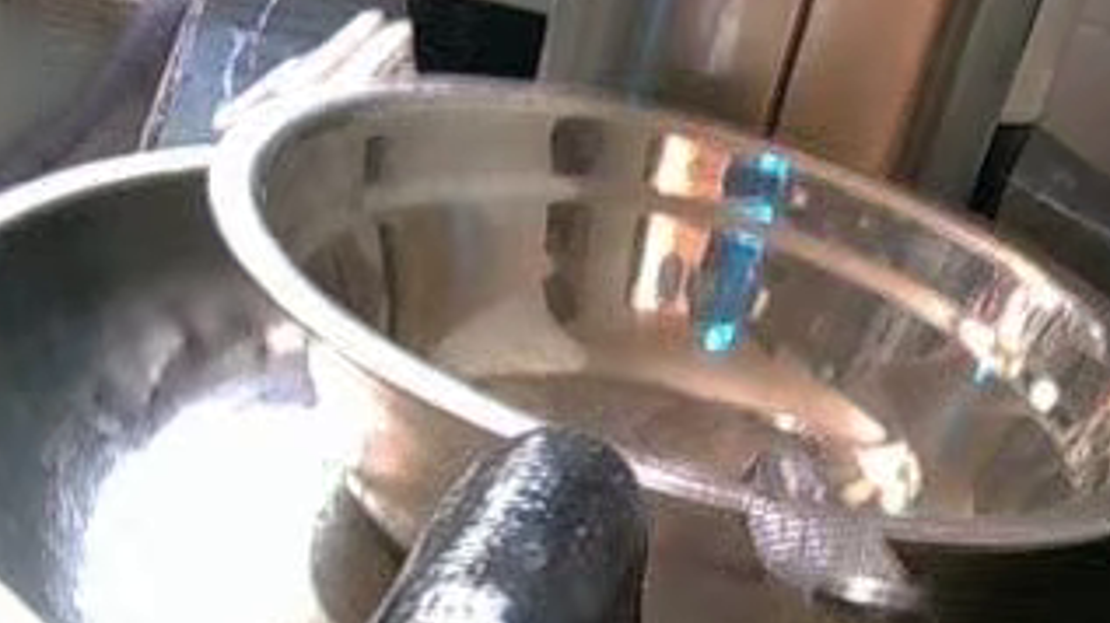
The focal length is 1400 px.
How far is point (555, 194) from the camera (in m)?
0.251
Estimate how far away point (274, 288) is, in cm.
16.4
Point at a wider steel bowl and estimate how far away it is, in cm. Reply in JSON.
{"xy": [866, 407], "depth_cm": 25.5}
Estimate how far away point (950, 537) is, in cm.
16.4
